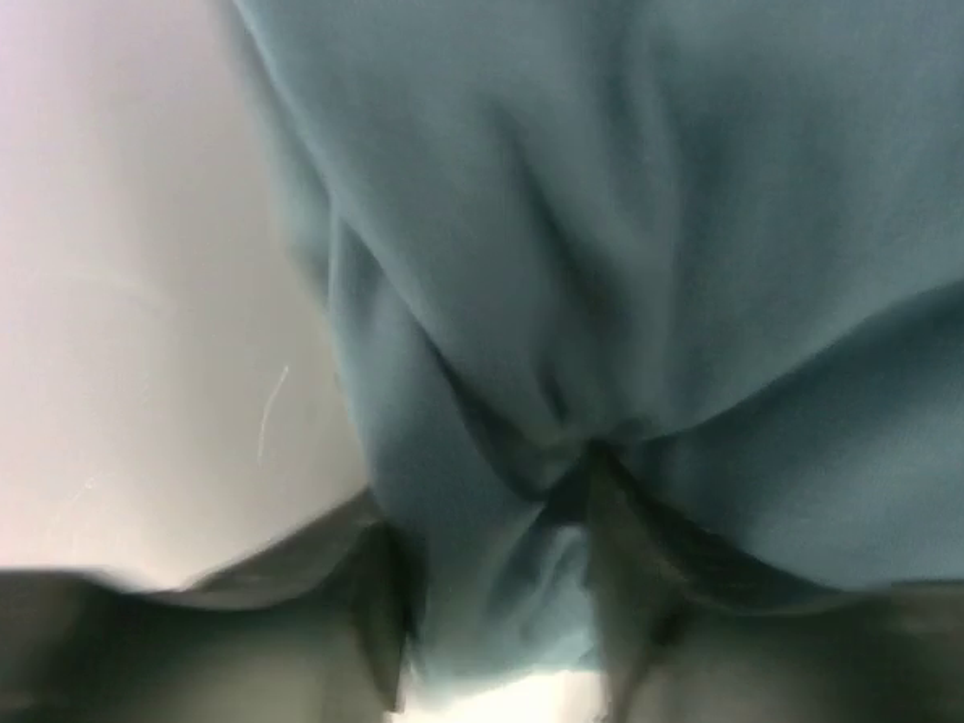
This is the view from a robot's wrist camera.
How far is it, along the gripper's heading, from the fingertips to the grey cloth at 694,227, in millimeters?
Still 8 mm.

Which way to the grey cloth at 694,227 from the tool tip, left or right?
I'm going with right.

